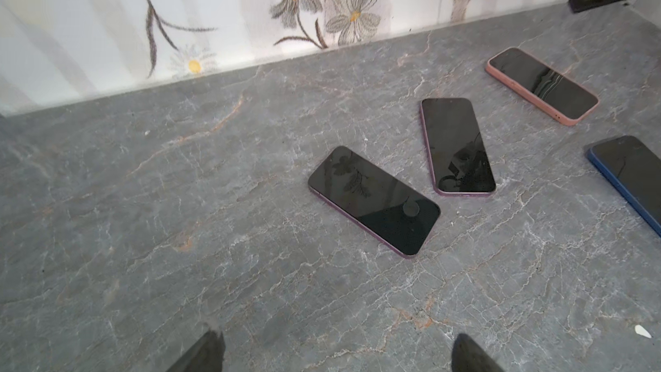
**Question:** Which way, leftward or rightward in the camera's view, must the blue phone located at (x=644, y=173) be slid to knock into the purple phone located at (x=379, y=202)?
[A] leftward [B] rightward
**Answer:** A

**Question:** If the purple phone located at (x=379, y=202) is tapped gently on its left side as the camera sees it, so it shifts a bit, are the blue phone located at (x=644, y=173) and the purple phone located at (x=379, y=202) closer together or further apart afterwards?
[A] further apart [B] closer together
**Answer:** B

